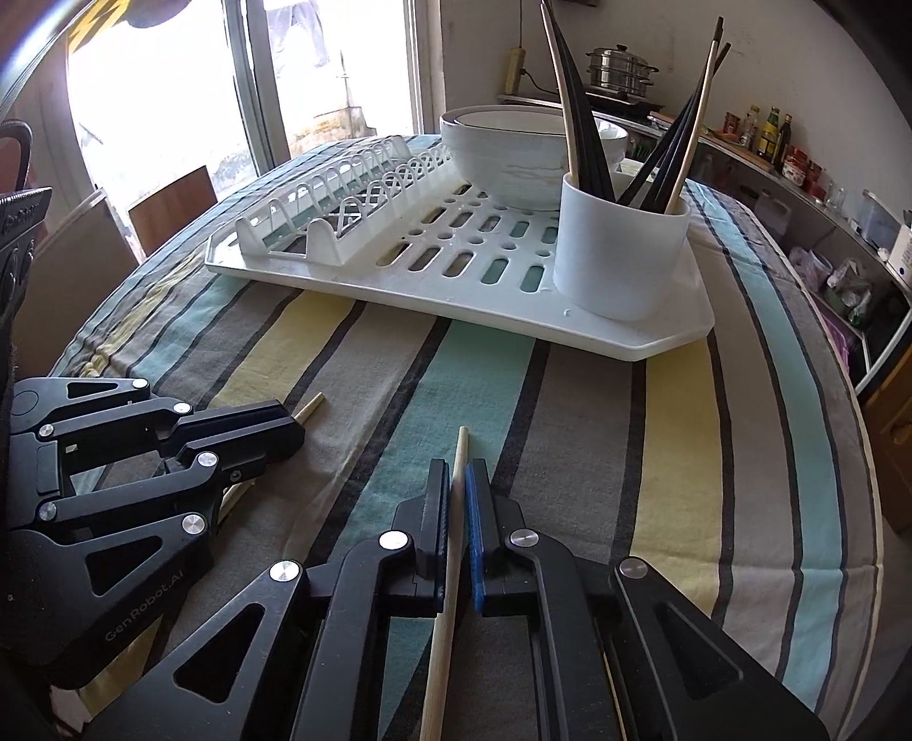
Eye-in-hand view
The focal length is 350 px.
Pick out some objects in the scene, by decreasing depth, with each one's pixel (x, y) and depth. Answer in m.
- white dish rack: [382, 223], 0.236 m
- white ceramic bowl: [517, 155], 0.195 m
- black chopstick: [654, 159], 0.143 m
- white plastic cup: [613, 261], 0.142 m

